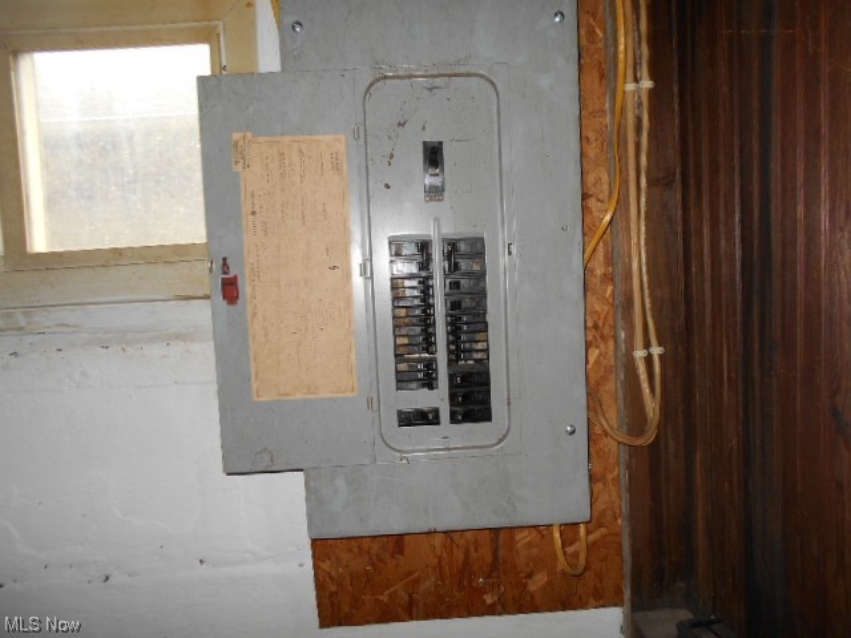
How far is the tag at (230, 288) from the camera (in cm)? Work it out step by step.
Edge pixels: (229, 275), (230, 305)
True span ≈ 4.0 cm
Span in the image = √((230 - 229)² + (305 - 275)²) = 30 px
Focal length ≈ 640 px
Distance from the camera = focal length × true span / span in the image = 640 × 4.0 / 30 = 85.3 cm
